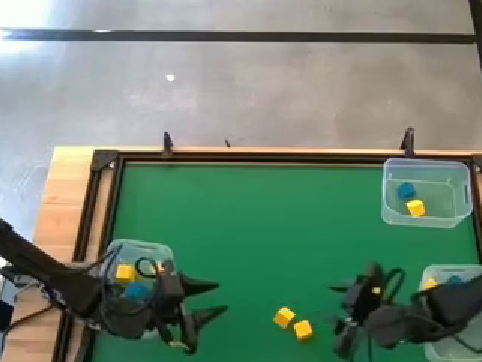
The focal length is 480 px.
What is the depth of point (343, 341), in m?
0.82
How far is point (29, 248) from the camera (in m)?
0.75
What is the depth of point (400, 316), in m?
0.73
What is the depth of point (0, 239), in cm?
71.9
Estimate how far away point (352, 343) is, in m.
0.83
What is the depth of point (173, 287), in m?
0.81
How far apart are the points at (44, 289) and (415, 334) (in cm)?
66.6
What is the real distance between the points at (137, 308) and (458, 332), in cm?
51.2
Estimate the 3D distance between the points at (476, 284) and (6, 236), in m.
0.72
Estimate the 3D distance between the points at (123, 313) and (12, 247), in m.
0.20
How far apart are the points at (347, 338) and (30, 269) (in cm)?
52.8
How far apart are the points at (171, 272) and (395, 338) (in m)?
0.42
